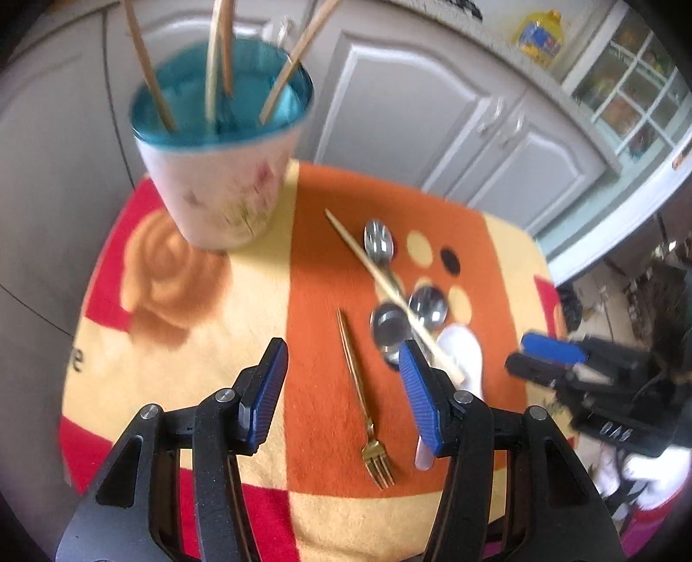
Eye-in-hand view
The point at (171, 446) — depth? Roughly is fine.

6 centimeters

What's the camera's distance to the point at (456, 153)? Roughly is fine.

53 centimeters

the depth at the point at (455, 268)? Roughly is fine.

27 centimeters

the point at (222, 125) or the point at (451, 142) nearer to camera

the point at (222, 125)

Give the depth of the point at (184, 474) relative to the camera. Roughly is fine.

12 centimeters

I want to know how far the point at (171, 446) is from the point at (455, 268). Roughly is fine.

29 centimeters

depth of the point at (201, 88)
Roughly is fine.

14 centimeters

